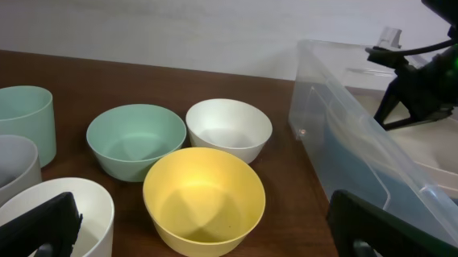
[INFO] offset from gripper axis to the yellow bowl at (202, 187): 0.004 m to the left and 0.142 m down
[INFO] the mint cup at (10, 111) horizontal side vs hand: left
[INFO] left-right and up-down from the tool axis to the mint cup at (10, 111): 0.235 m to the left and 0.064 m down
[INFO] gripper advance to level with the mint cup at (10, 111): 0.209 m
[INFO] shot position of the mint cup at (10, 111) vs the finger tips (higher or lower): higher
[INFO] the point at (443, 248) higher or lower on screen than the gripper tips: lower
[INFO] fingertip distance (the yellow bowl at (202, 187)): 0.219 m
